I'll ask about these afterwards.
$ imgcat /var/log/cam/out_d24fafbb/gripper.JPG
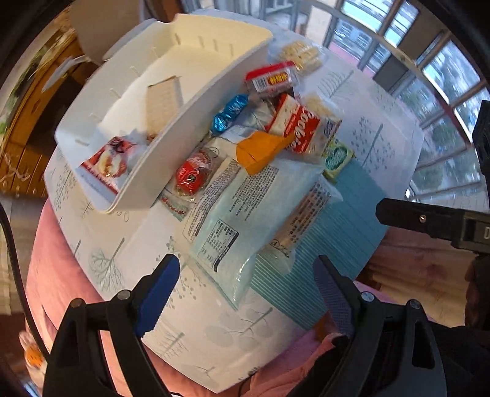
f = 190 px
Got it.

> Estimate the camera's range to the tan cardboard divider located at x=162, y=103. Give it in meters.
0.250 m
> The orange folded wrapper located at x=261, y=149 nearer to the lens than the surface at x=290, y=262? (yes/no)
yes
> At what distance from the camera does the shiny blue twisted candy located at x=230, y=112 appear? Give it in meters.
0.213 m
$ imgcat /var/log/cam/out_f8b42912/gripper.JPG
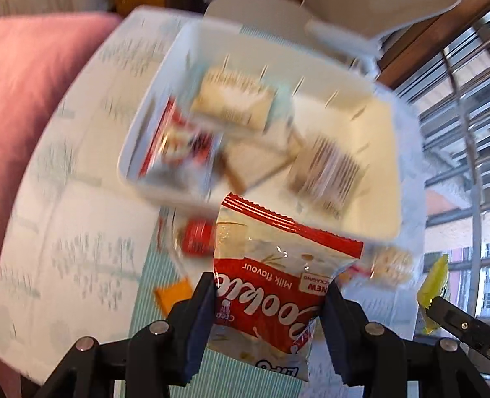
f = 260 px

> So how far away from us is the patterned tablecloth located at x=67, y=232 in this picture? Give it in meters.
0.267 m
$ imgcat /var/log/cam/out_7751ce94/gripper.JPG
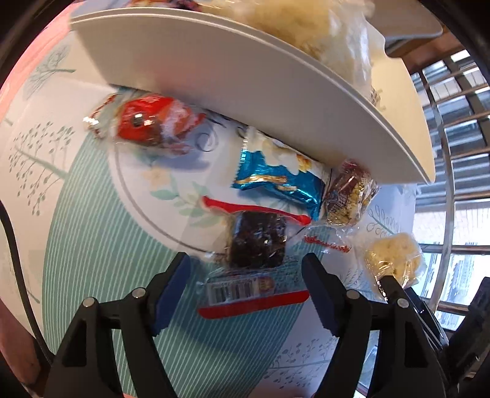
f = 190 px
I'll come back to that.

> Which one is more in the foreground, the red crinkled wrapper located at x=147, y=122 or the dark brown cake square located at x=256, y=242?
the red crinkled wrapper
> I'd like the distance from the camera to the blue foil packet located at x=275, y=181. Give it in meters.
0.132 m
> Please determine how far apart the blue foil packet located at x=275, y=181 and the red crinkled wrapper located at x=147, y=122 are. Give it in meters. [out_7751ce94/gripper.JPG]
0.094 m
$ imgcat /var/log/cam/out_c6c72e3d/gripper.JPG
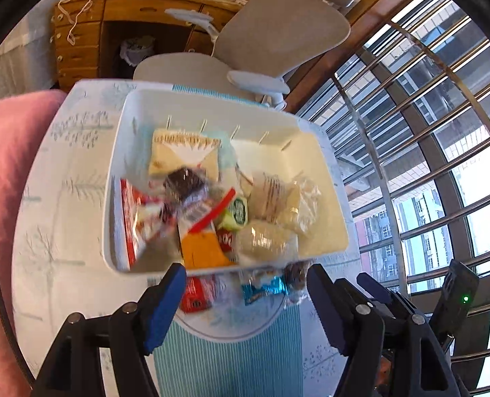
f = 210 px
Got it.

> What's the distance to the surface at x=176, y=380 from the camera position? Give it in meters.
0.181 m
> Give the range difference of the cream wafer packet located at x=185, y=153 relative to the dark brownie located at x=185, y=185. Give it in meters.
0.047 m
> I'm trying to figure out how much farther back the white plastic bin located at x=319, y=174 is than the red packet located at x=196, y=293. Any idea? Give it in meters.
0.122 m
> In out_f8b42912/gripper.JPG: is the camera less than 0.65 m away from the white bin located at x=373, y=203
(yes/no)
yes
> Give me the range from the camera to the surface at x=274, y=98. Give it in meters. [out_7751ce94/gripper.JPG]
0.108 m
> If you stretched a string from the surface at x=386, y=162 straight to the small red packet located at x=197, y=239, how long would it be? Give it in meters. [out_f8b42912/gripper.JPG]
0.262 m
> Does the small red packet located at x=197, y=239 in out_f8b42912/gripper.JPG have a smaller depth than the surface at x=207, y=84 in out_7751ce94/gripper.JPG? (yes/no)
no
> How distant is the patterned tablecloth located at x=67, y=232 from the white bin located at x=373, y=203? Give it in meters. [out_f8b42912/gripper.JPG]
0.402 m
